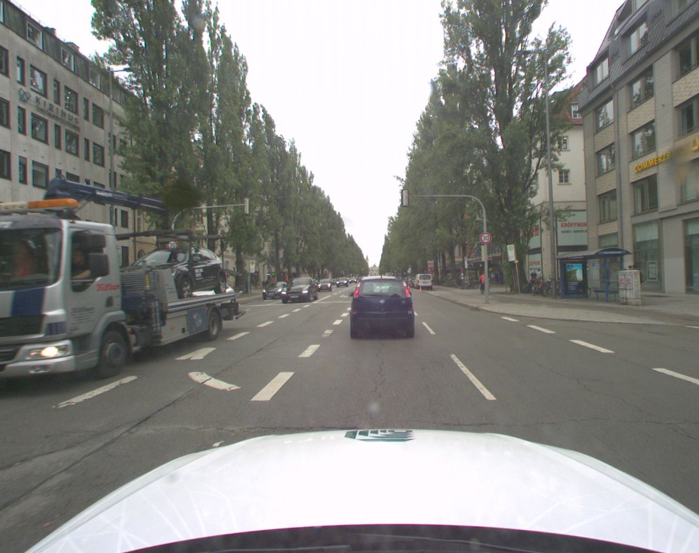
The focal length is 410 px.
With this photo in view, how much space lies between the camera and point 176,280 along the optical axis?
9.33 metres

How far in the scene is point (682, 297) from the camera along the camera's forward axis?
20.7 m

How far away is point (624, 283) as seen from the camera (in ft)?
60.6

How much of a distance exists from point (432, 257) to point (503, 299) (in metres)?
47.3

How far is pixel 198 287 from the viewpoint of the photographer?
446 inches

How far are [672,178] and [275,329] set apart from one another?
961 inches

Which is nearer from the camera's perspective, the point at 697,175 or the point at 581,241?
the point at 697,175

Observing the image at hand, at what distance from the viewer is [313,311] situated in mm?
19976

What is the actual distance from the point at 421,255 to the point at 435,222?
17.9 m

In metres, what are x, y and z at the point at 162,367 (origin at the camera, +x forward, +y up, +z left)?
(7.73, -1.63, 3.37)

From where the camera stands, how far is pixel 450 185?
34.5 m

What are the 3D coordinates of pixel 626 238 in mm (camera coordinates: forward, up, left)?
(27722, 2600, -19234)

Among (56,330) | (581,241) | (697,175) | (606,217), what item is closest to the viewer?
(56,330)

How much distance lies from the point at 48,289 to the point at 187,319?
3390mm

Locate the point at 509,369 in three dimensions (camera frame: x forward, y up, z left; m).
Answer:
(6.65, -1.49, -2.61)

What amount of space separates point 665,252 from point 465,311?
15.3 meters

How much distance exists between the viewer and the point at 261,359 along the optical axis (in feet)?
26.5

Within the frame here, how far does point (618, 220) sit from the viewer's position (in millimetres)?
28540

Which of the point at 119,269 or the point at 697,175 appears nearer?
the point at 119,269

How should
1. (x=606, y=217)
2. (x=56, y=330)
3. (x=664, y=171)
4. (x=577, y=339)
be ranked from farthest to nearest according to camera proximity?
(x=606, y=217)
(x=664, y=171)
(x=577, y=339)
(x=56, y=330)

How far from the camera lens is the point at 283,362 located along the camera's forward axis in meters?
7.76

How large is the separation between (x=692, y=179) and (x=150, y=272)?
27392 millimetres

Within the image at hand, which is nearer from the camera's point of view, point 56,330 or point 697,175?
point 56,330
